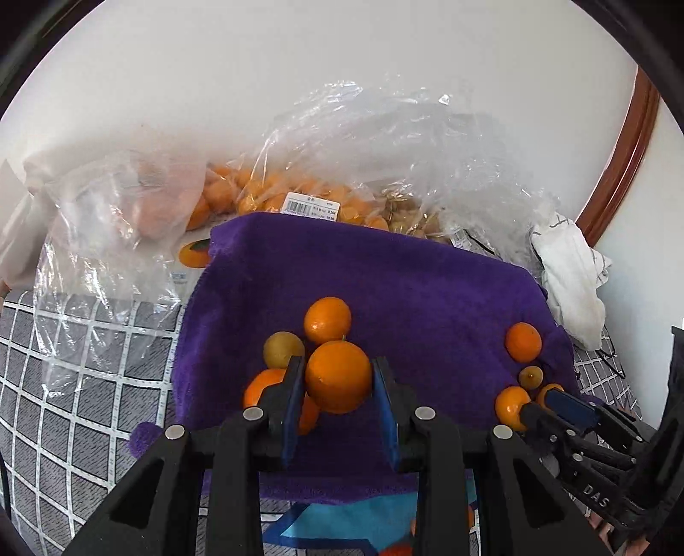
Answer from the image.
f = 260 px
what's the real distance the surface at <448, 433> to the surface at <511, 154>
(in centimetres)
I get 44.5 cm.

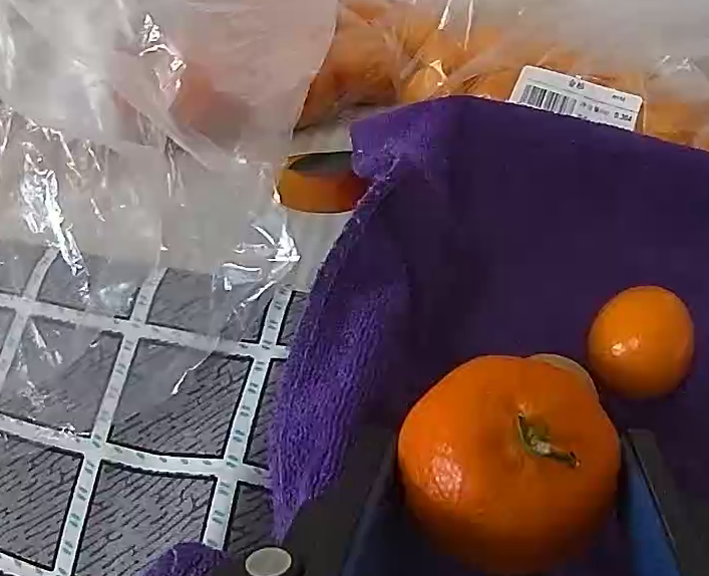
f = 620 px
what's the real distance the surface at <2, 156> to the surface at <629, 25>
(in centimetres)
I get 28.5 cm.

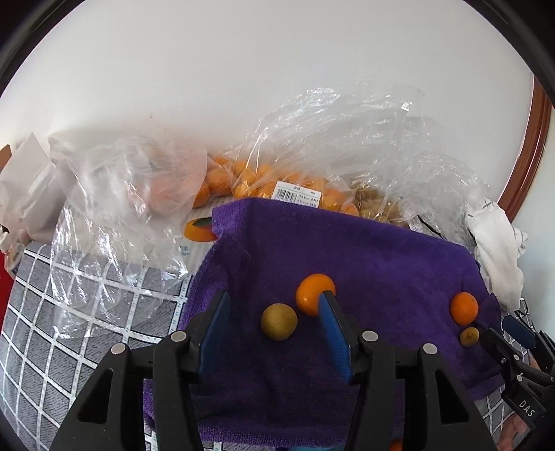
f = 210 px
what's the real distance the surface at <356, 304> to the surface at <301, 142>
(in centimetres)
I get 21.0 cm.

